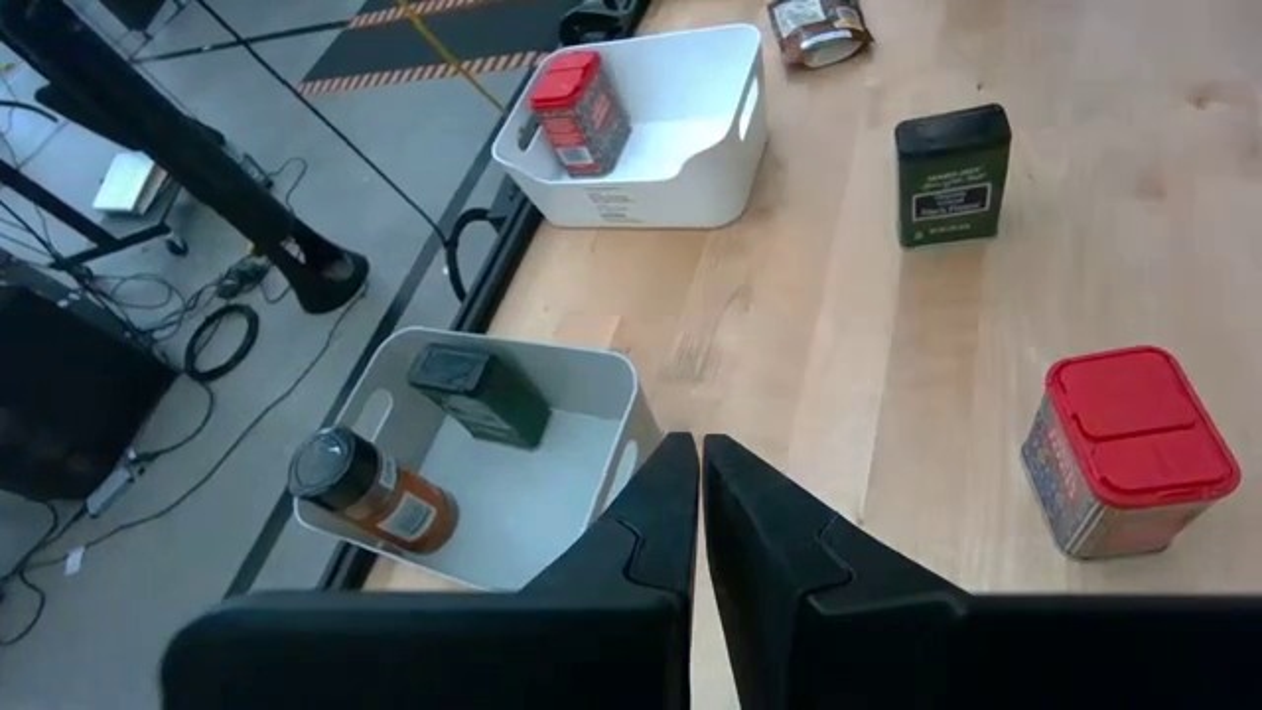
Q1. Say which is more distant from the camera: the red tin located at x=576, y=111 or the grey bin.
A1. the red tin

Q2. How far away from the viewer does the orange jar sit?
A2. about 35.8 centimetres

Q3. How wide is the green tin located at x=951, y=180, so I know how far to open the claw?
A3. about 5.9 centimetres

Q4. The length of the dark tin located at x=478, y=391 is what?
A4. about 9.2 centimetres

